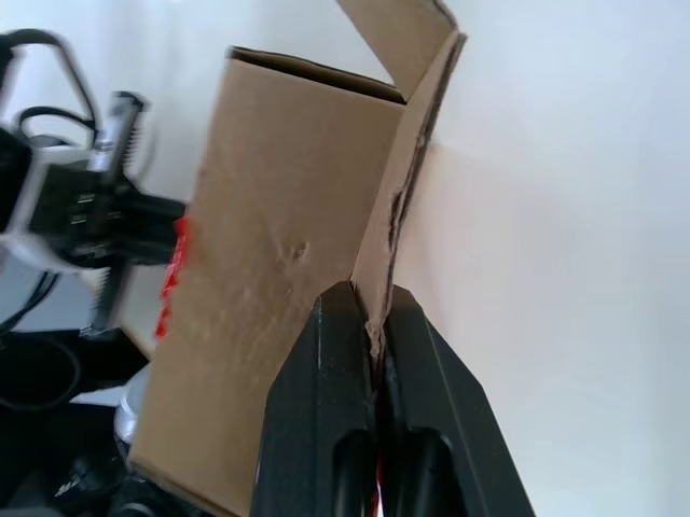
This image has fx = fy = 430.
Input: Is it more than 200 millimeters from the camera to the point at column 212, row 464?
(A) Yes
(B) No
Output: B
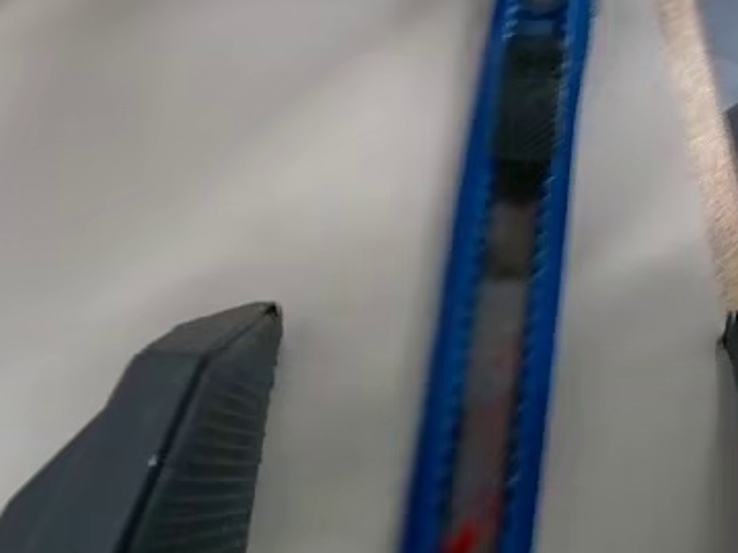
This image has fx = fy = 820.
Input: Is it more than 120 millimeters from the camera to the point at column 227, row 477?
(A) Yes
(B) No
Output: B
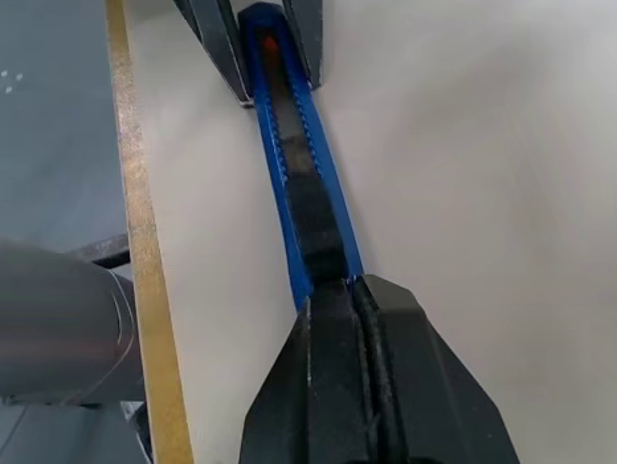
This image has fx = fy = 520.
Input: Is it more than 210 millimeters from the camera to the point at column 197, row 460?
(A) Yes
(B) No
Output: B
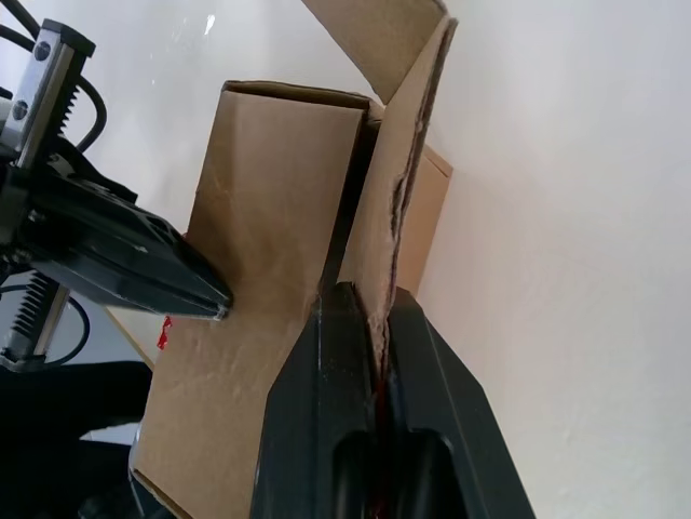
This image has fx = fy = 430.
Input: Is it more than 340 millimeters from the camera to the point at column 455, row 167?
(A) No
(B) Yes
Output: A
